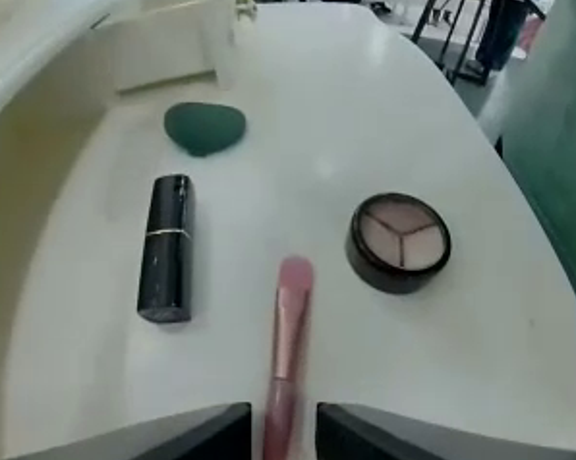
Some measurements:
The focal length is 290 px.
Query: i need the depth for the tabletop at (316, 78)
Measure in inches.
Result: 9.5 inches
